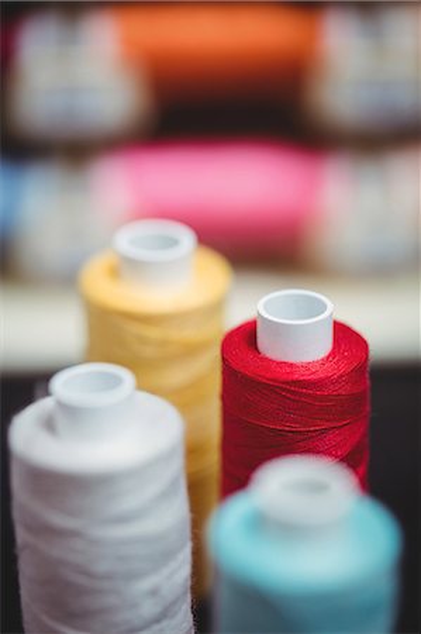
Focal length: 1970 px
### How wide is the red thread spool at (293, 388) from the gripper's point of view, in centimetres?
3.3 cm.

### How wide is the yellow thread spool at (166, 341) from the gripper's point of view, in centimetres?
3.5 cm.

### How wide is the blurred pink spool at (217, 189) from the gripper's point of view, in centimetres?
4.4 cm.

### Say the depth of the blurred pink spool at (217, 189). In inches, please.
32.6 in.

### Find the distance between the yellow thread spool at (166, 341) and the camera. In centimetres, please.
48.7 cm.

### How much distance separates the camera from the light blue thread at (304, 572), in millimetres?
360 mm.

